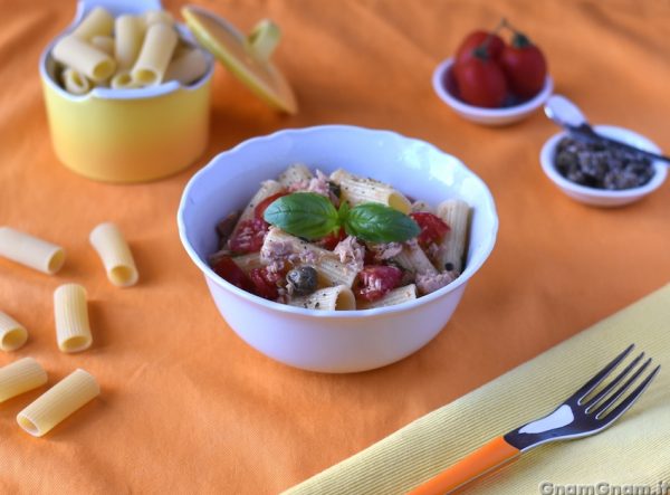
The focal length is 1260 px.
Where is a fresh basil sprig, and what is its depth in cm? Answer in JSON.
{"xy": [331, 220], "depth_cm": 60.0}
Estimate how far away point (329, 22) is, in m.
0.892
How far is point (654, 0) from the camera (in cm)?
92.9
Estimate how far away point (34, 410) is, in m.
0.577
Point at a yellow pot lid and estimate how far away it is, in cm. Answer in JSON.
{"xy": [245, 55], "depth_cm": 77.3}
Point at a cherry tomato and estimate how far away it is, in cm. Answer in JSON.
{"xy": [524, 67], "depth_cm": 79.3}
